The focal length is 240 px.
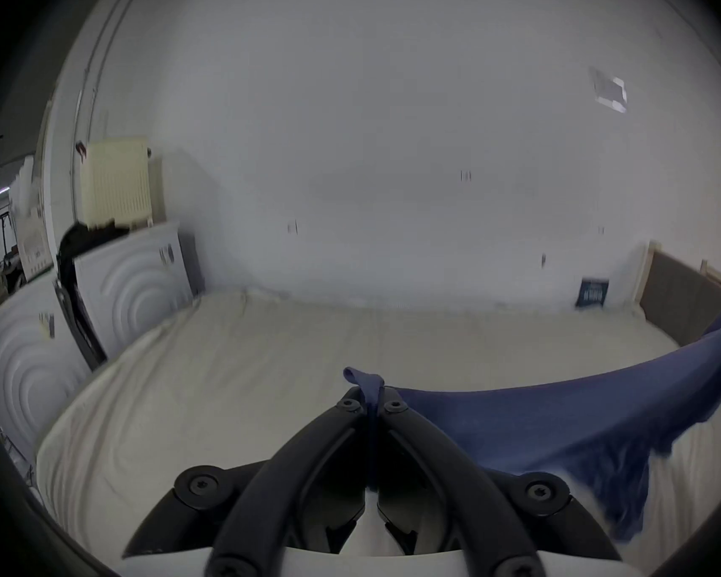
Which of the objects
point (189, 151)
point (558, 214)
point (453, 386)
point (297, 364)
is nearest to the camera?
point (453, 386)

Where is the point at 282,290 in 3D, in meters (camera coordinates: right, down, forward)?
(-0.352, 0.009, 1.050)

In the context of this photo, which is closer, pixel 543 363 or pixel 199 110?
pixel 543 363

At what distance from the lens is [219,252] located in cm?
106.7

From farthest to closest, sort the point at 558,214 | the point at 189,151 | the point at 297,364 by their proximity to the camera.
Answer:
1. the point at 189,151
2. the point at 558,214
3. the point at 297,364

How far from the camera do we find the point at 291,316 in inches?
30.22

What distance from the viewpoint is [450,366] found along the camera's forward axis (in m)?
0.525

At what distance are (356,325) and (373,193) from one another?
0.451m

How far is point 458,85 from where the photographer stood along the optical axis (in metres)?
0.564

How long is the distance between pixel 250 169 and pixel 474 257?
0.953m

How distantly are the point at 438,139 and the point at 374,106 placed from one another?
0.250 meters

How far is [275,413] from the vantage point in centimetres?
41.4

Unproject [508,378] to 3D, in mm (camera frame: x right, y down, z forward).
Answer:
(334, 209, 458)

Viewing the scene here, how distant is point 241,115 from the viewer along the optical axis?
76.5cm

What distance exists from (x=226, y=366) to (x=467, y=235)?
841mm

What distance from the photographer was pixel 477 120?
1.977 feet

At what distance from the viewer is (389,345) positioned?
61.5 cm

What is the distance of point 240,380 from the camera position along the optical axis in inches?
19.31

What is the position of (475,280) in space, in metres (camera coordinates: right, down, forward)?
(0.425, -0.028, 0.826)

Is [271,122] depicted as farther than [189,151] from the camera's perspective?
No

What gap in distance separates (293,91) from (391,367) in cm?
99.8

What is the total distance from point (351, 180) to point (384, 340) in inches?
21.73

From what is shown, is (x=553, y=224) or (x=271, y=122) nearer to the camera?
(x=553, y=224)
